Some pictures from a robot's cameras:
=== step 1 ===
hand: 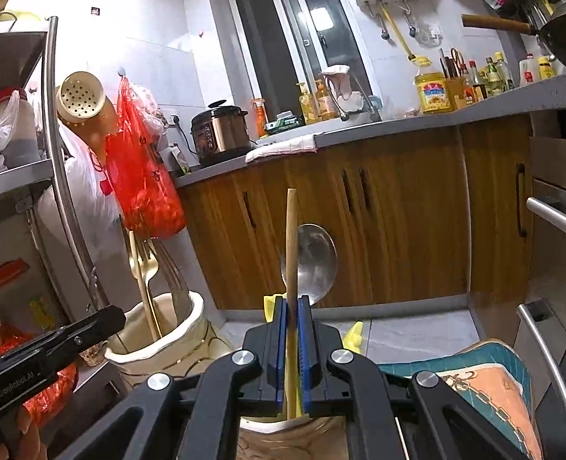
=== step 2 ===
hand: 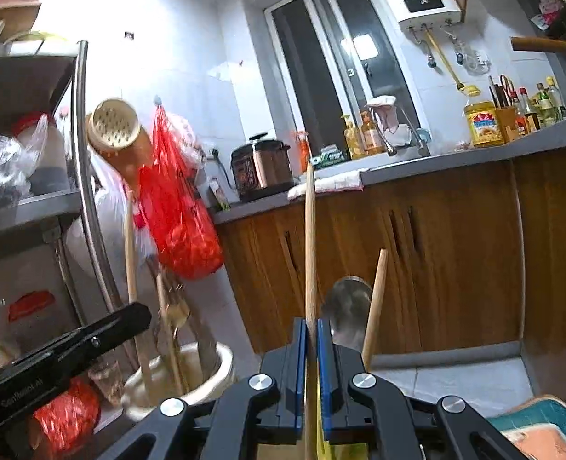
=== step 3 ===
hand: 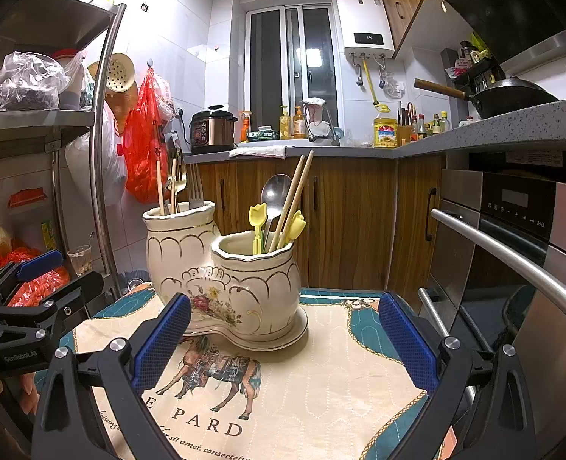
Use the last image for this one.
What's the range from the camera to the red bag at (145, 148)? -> about 86.3 centimetres
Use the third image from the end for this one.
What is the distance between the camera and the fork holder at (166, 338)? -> about 13.2 centimetres
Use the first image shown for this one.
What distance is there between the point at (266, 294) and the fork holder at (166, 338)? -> about 109.6 centimetres
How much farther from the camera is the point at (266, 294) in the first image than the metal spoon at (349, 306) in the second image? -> 105.2 centimetres
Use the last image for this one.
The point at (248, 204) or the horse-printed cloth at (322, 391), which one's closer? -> the horse-printed cloth at (322, 391)
